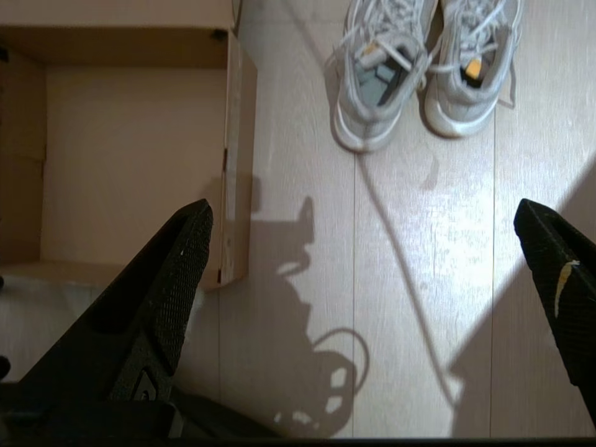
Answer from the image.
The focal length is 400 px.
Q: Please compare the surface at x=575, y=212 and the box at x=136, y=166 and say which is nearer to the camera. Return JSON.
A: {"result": "surface at x=575, y=212"}
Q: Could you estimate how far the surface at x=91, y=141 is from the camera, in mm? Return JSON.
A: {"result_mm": 624}
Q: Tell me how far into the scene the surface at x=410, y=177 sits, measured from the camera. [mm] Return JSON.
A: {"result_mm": 560}
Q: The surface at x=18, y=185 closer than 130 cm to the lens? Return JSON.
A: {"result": true}
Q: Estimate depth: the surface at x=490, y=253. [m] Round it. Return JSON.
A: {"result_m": 0.54}
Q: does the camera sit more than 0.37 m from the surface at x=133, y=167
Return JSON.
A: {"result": true}
